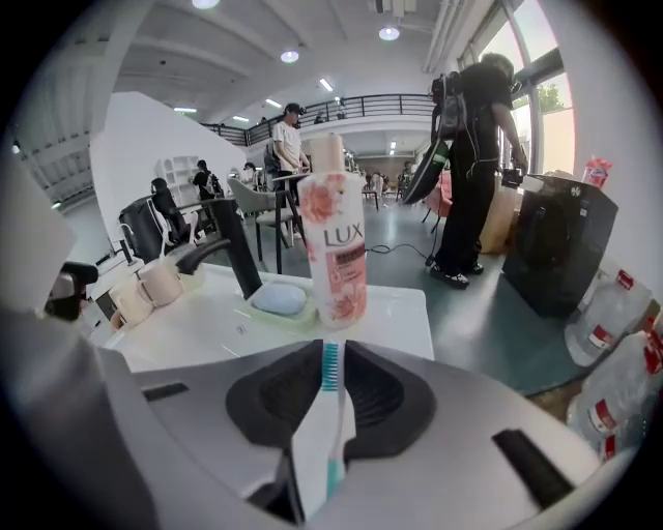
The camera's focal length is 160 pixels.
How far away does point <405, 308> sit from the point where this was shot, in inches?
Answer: 8.7 in.
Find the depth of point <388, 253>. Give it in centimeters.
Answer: 147.3 cm.
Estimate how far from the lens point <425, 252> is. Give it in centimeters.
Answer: 143.3 cm.
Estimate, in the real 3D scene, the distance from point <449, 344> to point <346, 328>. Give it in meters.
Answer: 0.753 m.
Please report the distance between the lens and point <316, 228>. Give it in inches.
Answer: 5.5 in.
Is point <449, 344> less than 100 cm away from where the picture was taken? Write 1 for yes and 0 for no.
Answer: 1
